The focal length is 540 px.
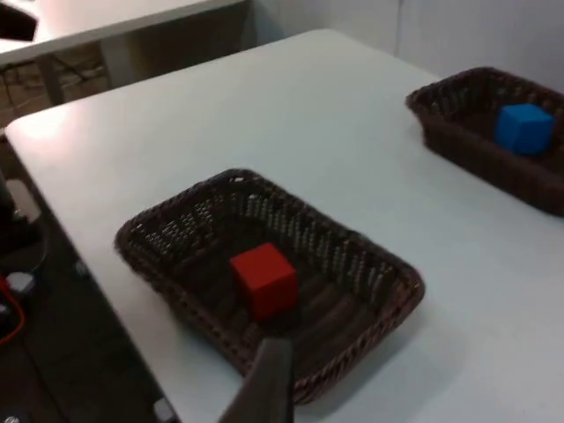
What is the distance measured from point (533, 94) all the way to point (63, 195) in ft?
2.215

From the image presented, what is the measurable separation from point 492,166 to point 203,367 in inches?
17.38

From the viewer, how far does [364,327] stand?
20.84 inches

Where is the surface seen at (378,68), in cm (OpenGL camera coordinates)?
(18.2, 29.7, -101.0)

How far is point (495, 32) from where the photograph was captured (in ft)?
2.768

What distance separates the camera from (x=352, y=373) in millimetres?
502

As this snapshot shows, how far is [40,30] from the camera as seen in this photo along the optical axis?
1188 millimetres

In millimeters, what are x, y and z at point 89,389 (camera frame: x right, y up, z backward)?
(-489, -418, -1384)

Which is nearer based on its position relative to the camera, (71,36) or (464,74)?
(464,74)

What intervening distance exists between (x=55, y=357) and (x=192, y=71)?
90.2 centimetres

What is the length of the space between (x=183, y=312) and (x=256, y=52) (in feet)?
2.401

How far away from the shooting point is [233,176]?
25.60 inches

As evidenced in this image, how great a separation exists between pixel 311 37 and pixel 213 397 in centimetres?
86.3

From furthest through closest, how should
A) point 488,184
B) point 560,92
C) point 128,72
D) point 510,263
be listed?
1. point 128,72
2. point 560,92
3. point 488,184
4. point 510,263

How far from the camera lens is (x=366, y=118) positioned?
87.0 centimetres

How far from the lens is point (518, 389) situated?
0.484m

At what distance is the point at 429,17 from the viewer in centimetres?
93.6

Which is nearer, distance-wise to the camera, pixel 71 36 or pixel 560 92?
pixel 560 92

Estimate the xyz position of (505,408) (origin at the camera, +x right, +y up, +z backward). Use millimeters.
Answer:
(194, -158, -470)

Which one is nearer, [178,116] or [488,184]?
[488,184]

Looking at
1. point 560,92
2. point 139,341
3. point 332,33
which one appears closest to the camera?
point 139,341

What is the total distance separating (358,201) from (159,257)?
0.870ft

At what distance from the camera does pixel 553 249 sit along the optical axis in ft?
2.034
